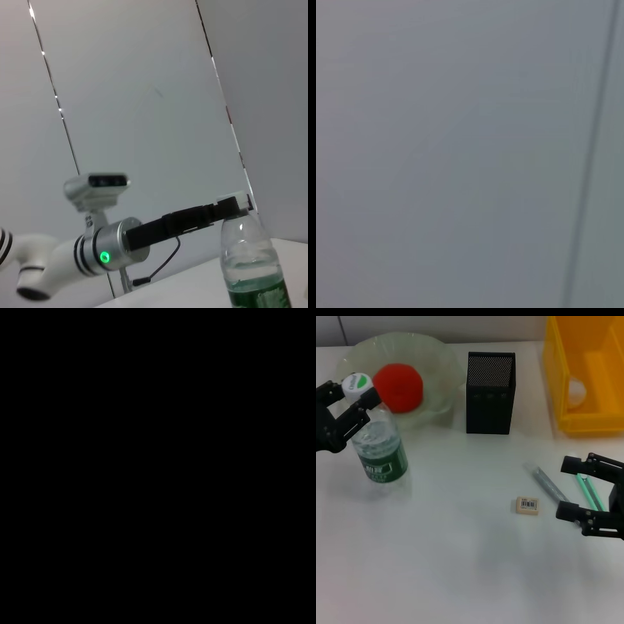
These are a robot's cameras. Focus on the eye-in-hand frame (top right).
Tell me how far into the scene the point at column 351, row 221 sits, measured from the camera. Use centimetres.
50.6

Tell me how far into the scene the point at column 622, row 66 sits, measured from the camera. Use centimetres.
66.1

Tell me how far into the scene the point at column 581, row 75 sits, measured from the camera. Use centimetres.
63.0

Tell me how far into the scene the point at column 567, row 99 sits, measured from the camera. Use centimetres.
61.9

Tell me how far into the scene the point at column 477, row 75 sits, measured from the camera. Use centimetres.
56.6

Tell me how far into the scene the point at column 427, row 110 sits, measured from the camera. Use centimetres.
54.2

